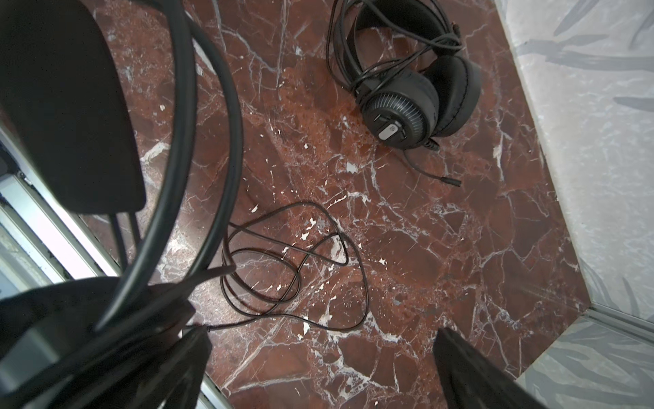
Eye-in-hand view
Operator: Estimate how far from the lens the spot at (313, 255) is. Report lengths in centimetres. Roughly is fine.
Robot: ~36 cm.
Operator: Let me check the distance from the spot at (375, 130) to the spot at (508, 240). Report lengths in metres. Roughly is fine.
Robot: ~0.37 m.
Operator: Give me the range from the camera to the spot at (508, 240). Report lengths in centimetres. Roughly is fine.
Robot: ~46 cm.
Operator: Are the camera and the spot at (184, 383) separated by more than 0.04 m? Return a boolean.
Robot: True
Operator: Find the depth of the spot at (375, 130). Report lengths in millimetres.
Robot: ~328 mm.
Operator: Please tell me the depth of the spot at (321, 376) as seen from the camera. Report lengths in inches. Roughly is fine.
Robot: ~15 in.
